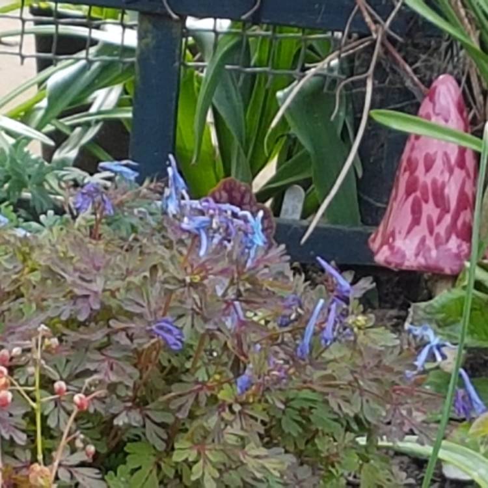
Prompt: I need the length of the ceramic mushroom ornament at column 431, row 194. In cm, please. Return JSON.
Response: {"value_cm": 10.7}

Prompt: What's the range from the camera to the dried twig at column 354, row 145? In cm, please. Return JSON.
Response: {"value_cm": 96.3}

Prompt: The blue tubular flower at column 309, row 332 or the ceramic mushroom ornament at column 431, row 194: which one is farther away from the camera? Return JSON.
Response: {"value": "ceramic mushroom ornament"}

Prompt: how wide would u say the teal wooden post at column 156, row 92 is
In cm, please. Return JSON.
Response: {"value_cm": 2.6}

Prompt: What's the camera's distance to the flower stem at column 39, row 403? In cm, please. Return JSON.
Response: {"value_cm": 69.8}

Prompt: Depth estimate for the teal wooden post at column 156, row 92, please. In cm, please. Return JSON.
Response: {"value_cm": 110.8}

